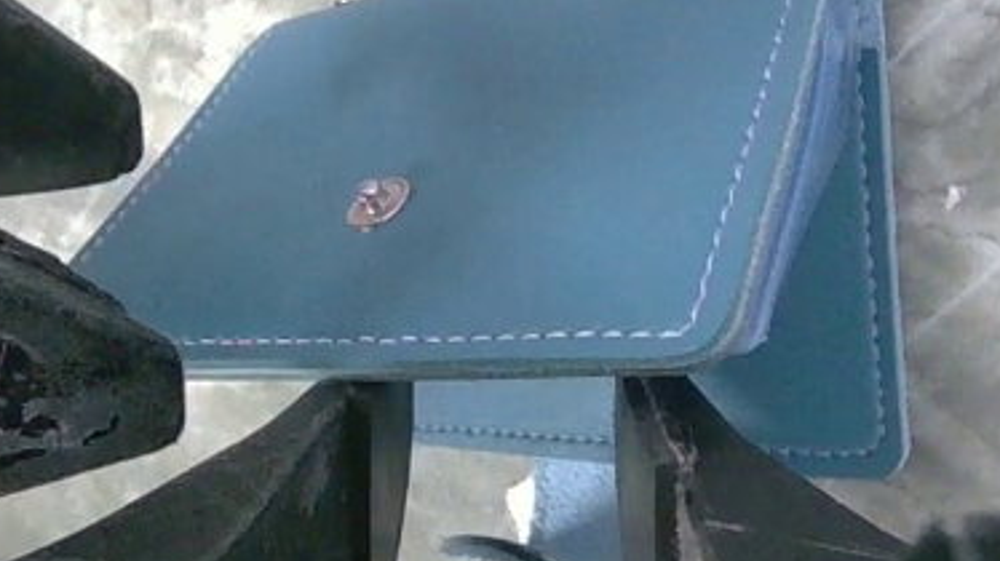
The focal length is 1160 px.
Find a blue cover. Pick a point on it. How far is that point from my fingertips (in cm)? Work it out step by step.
Where the fingertips would meet: pixel (510, 373), depth ≈ 14.9 cm
Blue cover: pixel (616, 97), depth ≈ 13.2 cm
Forward = object depth - fingertip depth = 13.2 - 14.9 = -1.7 cm
Right of the fingertips ≈ 1.3 cm
Down from the fingertips ≈ -3.3 cm
Distance = sqrt(forward^2 + right^2 + down^2) = sqrt((-1.7)^2 + 1.3^2 + (-3.3)^2) = 3.9 cm
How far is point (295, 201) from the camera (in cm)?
14.8
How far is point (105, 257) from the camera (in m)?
0.16
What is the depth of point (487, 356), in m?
0.11
